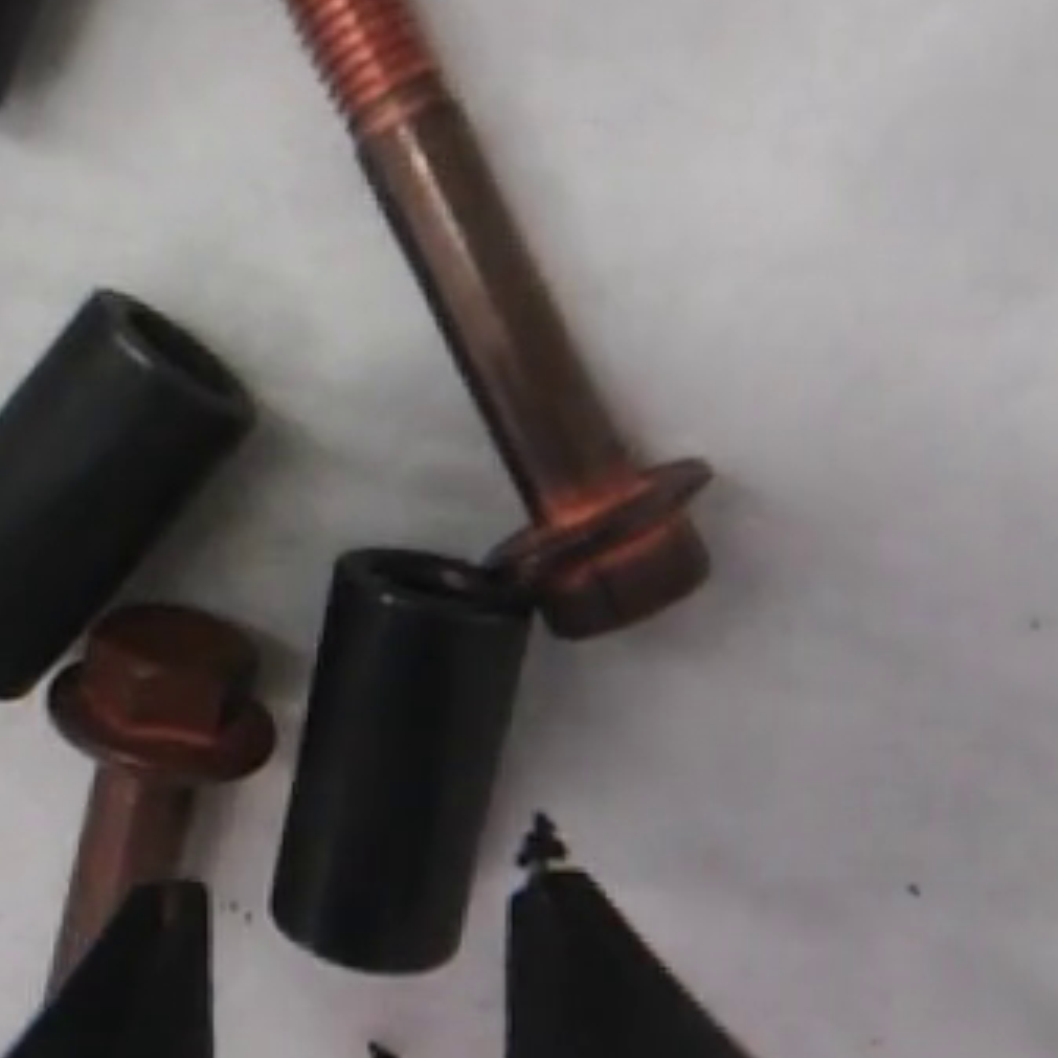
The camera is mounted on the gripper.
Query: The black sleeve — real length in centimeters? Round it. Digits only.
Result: 4
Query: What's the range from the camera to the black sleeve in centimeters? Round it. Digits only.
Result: 13
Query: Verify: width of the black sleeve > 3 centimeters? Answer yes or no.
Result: No
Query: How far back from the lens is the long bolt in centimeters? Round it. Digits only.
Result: 13
